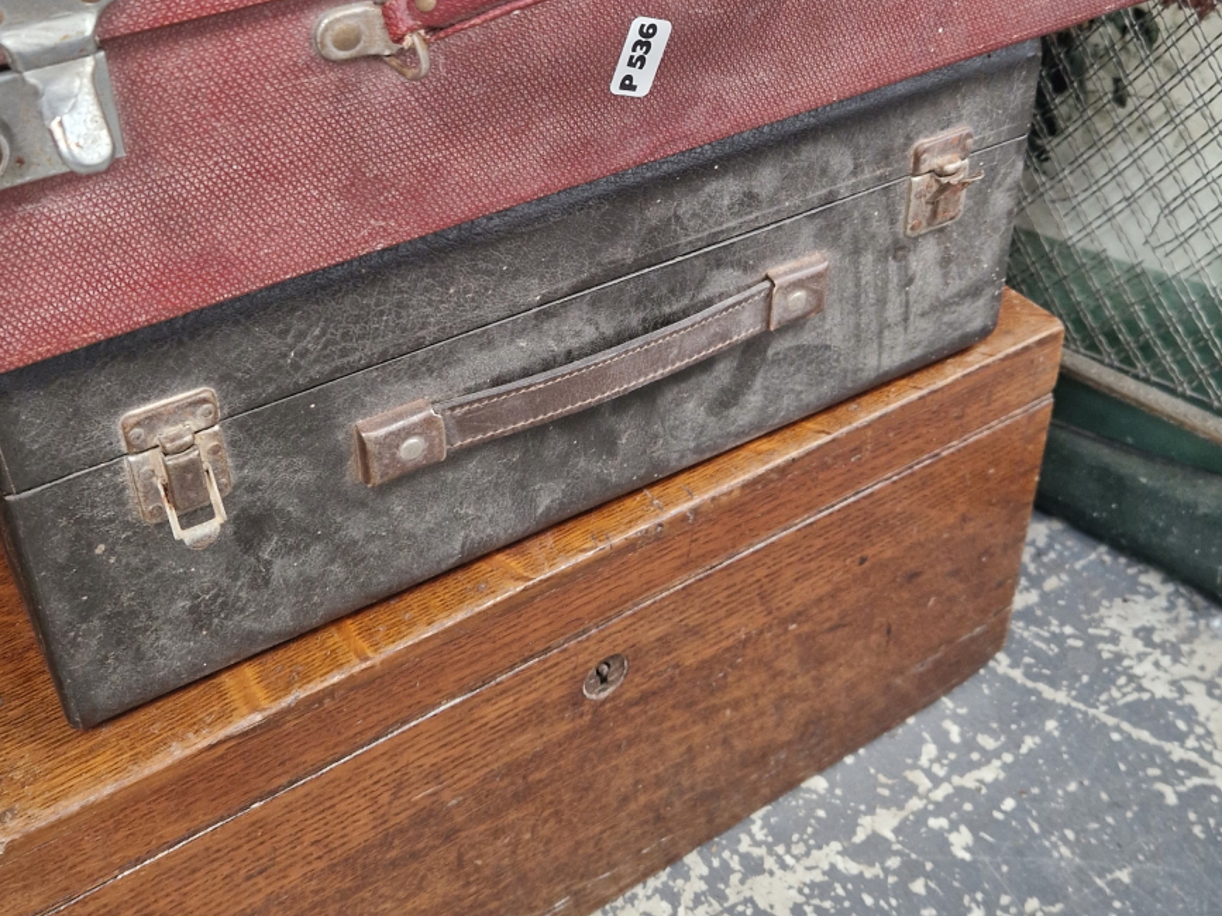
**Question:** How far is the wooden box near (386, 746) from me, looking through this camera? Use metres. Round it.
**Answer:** 0.73 m from the camera.

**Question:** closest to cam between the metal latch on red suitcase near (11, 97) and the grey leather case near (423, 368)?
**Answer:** Should be the metal latch on red suitcase.

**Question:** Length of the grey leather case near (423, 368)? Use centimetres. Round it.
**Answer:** I'd say 37 cm.

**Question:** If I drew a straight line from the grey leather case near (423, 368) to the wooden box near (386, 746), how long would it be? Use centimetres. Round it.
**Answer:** Around 15 cm.

